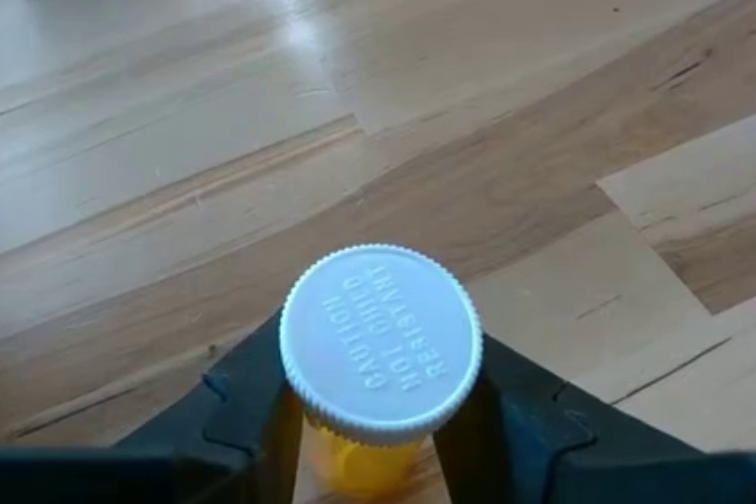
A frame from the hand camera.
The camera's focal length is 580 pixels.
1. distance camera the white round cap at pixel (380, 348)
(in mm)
77 millimetres.
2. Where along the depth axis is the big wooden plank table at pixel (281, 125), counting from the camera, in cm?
21 centimetres.
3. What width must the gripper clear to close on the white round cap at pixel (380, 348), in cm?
3 centimetres.
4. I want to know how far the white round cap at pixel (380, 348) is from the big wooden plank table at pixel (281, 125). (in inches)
6 inches.
